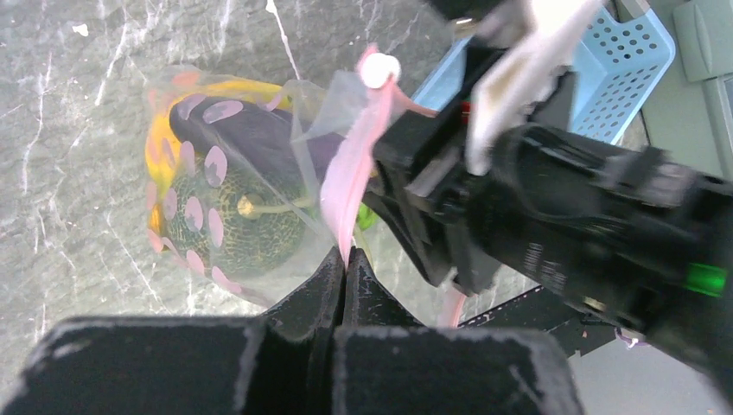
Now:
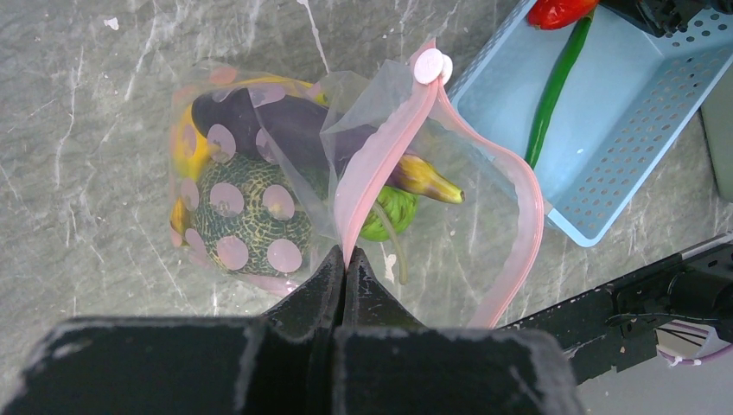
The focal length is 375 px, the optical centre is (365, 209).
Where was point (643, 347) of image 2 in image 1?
[603, 332]
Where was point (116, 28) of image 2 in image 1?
[85, 34]
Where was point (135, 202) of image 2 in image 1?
[107, 206]
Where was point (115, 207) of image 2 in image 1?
[86, 212]
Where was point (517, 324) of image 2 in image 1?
[486, 314]
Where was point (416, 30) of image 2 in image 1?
[380, 37]
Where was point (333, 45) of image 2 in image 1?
[302, 51]
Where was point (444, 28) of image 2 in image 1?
[407, 36]
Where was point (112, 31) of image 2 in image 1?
[82, 37]
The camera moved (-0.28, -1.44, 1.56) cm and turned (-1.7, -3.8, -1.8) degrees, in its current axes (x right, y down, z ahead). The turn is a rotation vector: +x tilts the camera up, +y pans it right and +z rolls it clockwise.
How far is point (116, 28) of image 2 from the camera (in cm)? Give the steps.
In image 1: (85, 34)
Lens distortion: small
Corrected for the turn = (85, 34) rotated by (1.7, 3.8, 1.8) degrees = (124, 20)
Disparity in x = 124 - 116 = 8 px, too small to triangulate
Estimated depth ≈ 34.1 cm
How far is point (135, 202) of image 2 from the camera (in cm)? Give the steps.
In image 1: (107, 206)
Lens distortion: small
Corrected for the turn = (107, 206) rotated by (1.7, 3.8, 1.8) degrees = (142, 188)
Disparity in y = 188 - 202 = -14 px
Pixels from centre = 188 - 209 = -21 px
Depth = (focal length · move down - pixels from centre · move ahead) / disparity = (375 · (-1.44) - (-21) · 1.56) / (-14) = (-540 - (-32.76)) / (-14) = -507.24 / (-14) = 36.2 cm
